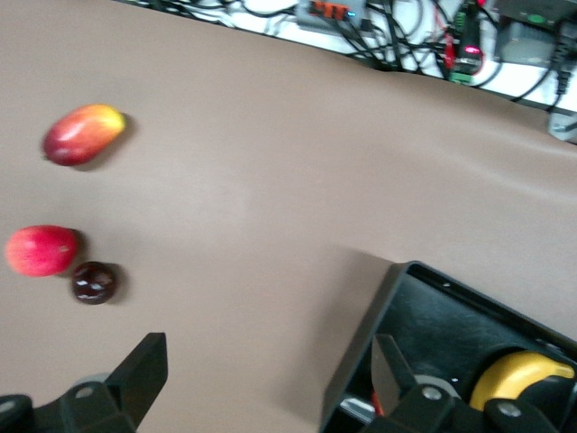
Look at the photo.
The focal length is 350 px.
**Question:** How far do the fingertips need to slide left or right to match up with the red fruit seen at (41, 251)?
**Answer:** About 0.326 m left, I think.

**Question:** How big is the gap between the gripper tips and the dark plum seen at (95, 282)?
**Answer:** 0.404 m away.

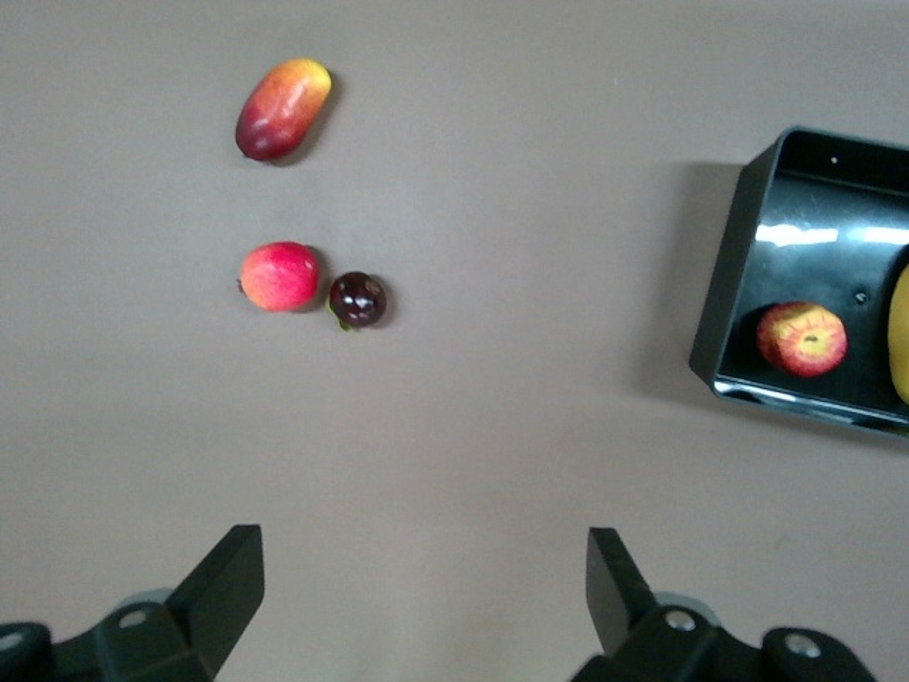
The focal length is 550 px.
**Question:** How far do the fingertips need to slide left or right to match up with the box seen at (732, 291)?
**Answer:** About 0.258 m right, I think.

